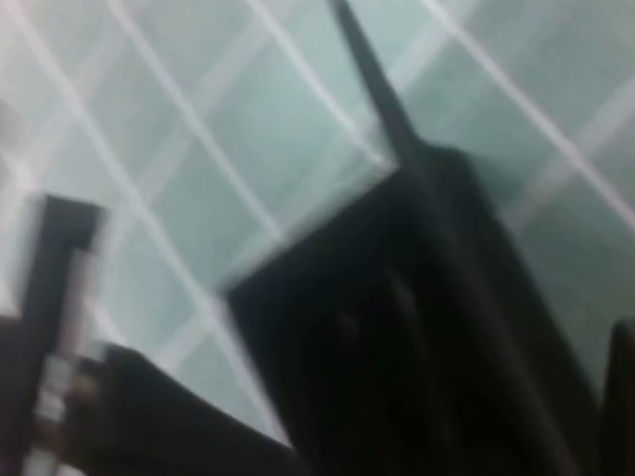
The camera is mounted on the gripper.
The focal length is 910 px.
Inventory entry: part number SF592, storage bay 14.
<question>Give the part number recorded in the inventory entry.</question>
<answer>The part number is SF592.</answer>
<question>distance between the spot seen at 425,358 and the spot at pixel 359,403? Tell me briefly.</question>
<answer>Just about 0.8 in.</answer>
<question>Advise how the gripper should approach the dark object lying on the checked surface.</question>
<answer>Slowly, with a gentle grip</answer>
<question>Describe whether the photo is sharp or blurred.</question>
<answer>The photo is blurred.</answer>
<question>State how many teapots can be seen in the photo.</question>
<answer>None</answer>
